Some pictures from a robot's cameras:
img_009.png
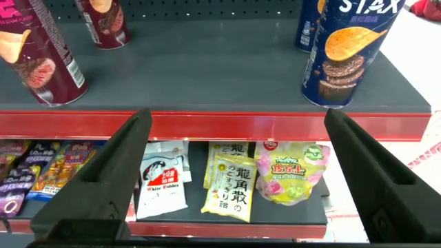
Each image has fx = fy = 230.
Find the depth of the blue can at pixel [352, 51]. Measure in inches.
9 in.
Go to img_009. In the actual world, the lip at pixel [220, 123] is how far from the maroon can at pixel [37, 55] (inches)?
9 in.
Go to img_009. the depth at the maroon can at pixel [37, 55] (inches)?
10 in.
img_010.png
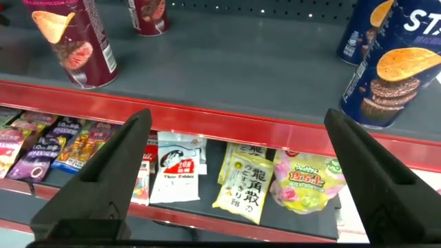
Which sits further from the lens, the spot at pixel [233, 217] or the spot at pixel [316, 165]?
The spot at pixel [233, 217].
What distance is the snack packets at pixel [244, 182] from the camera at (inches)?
26 in.
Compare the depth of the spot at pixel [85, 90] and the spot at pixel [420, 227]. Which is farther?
The spot at pixel [85, 90].
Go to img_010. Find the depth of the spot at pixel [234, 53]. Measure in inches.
15 in.
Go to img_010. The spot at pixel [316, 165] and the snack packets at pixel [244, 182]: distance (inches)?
9 in.
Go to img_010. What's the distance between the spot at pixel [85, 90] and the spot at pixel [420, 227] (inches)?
14 in.
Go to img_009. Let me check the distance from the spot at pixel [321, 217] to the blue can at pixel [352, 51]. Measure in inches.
21 in.
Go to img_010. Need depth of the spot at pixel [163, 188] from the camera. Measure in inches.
26 in.
